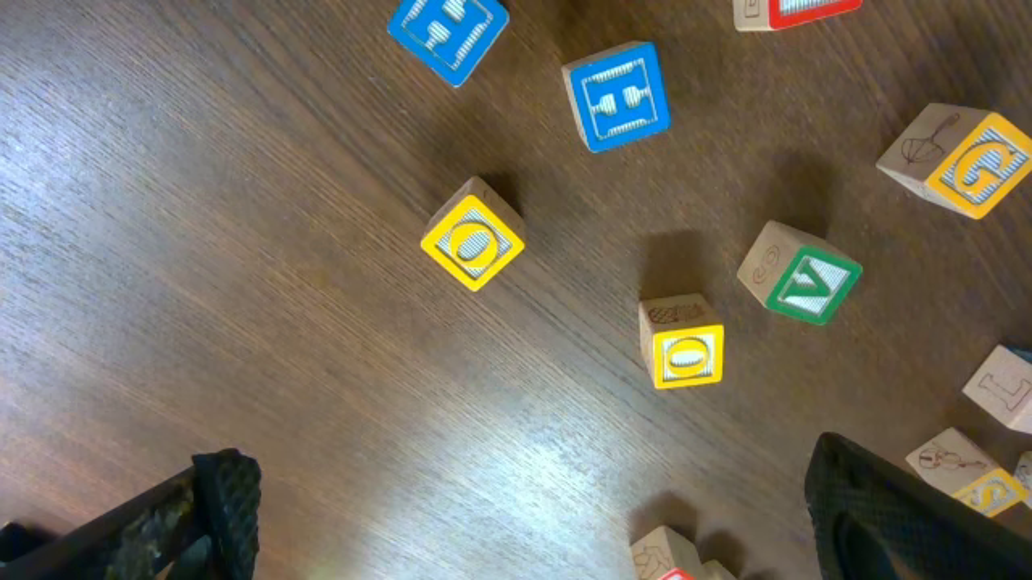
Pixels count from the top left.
Query: Which of the green-edged block seen at <823, 274> or the blue block seen at <615, 81> could be slid left, as the camera sees it, without getting any closer to the other?
Result: the blue block
Query: With the origin at the blue block seen at <615, 81> and x increasing to the left in the image, is the green-edged block seen at <823, 274>'s x coordinate negative or positive?
Result: negative
